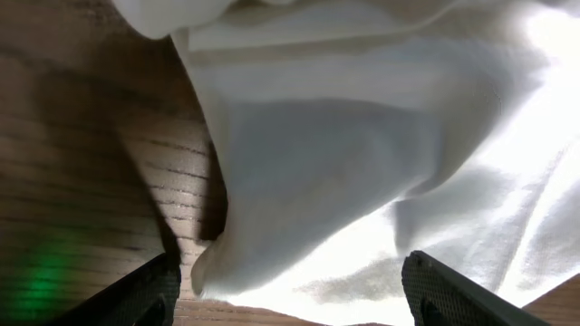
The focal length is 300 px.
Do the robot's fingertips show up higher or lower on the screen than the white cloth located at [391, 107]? Lower
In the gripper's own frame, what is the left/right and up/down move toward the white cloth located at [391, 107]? 27 millimetres right, then 51 millimetres up
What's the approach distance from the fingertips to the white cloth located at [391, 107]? About 6 millimetres
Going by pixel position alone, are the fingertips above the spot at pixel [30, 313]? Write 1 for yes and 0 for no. 1
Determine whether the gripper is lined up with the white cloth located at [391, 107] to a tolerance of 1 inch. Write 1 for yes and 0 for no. 0
